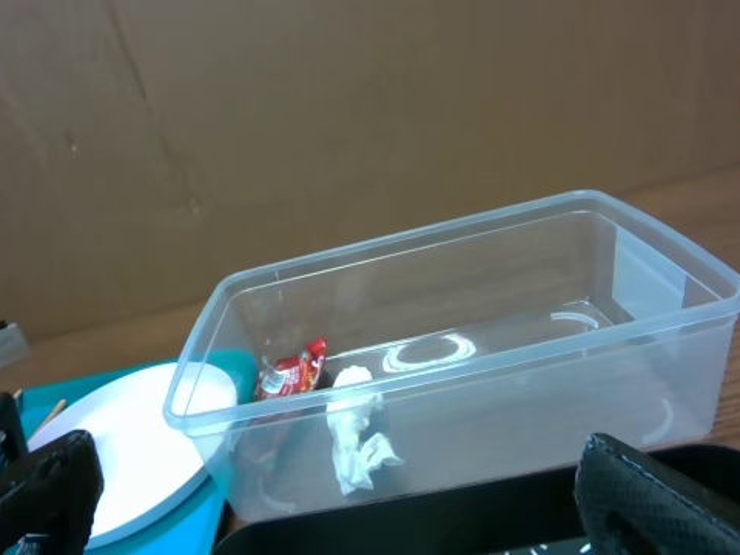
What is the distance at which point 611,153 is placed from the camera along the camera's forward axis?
0.615 metres

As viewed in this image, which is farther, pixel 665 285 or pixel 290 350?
pixel 290 350

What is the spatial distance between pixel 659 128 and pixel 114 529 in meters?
0.676

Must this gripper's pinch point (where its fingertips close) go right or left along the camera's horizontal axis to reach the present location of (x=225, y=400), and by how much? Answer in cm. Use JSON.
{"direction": "left", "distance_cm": 9.2}

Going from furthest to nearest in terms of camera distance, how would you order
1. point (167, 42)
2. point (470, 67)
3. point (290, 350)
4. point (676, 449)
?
point (470, 67) > point (167, 42) > point (290, 350) > point (676, 449)

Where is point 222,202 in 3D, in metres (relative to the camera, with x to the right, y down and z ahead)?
(-0.177, -0.089, 0.587)

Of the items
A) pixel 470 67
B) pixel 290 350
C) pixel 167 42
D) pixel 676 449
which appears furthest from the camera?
pixel 470 67

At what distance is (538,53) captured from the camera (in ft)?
1.819

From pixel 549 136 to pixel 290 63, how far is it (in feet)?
1.012

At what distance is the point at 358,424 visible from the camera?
275 millimetres

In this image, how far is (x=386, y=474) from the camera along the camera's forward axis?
29.8 centimetres

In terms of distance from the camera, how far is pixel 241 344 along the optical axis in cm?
41.1

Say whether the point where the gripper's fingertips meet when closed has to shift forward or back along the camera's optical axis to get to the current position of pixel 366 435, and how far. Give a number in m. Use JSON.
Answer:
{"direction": "forward", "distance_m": 0.186}

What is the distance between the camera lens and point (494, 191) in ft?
2.033

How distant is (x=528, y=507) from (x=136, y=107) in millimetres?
528

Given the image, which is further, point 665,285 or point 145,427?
point 145,427

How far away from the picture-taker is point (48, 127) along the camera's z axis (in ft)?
1.728

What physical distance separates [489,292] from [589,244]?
88 mm

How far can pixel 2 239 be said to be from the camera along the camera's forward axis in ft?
1.887

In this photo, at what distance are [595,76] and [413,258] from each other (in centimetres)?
33.0

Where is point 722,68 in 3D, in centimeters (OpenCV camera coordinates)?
(39.6, -23.6, 58.7)

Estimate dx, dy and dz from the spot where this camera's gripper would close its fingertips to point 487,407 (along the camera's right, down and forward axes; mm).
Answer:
(70, 36, 180)

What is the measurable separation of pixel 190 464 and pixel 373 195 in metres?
0.370

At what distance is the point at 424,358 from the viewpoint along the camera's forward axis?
427 millimetres

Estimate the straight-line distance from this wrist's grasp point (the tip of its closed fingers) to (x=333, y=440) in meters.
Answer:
0.194

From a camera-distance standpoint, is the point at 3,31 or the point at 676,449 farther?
the point at 3,31

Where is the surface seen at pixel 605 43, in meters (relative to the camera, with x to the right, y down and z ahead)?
(0.255, -0.255, 0.559)
